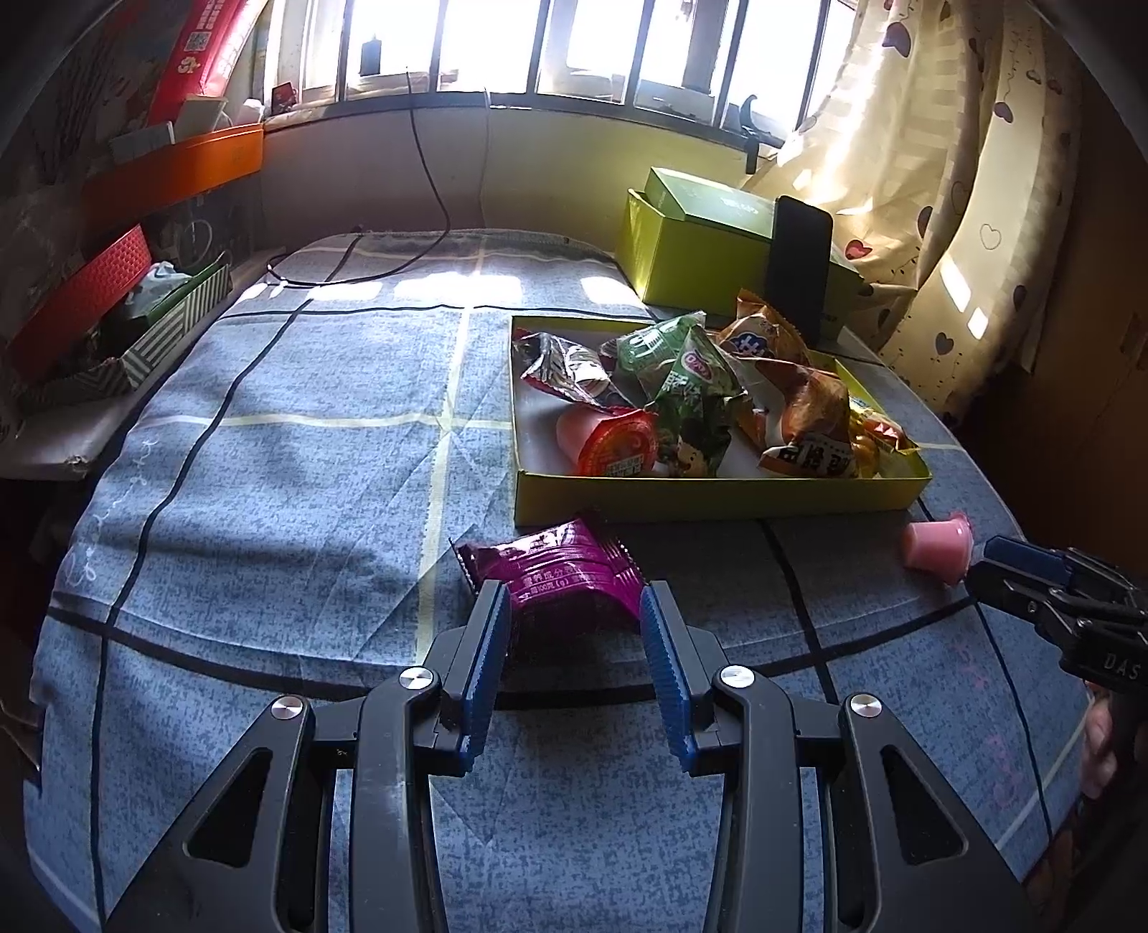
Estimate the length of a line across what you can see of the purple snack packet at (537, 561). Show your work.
True span ≈ 7.0 cm
Edge pixels: (459, 554), (640, 572)
Span in the image = √((640 − 459)² + (572 − 554)²) = 182 px
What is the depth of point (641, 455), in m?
0.209
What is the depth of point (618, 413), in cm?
20.2
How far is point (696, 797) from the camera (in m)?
0.124
